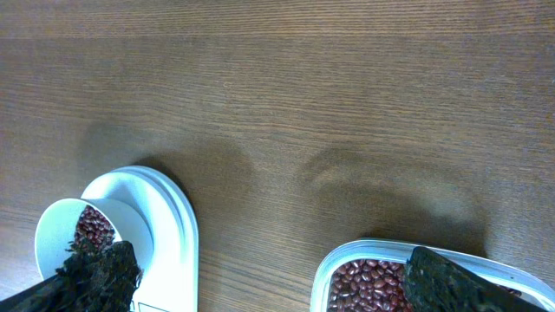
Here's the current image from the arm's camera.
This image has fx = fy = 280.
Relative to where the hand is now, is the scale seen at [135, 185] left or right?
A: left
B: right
A
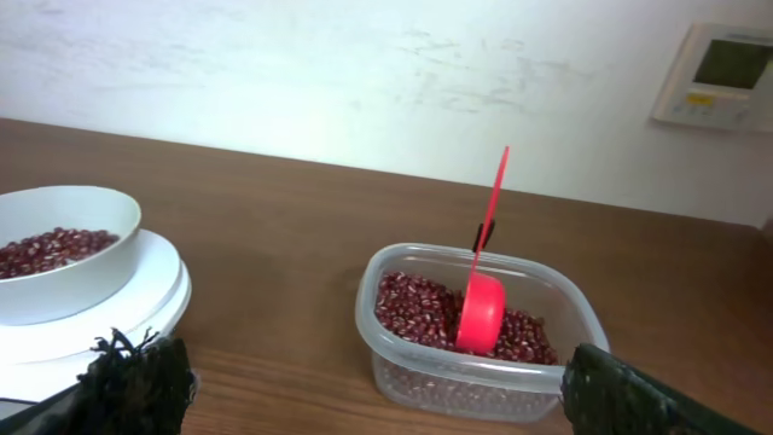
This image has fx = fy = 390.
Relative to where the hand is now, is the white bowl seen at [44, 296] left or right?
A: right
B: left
B
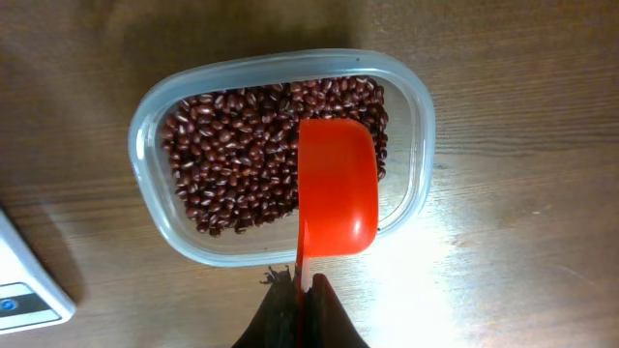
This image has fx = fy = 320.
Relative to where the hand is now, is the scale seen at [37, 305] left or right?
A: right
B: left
B
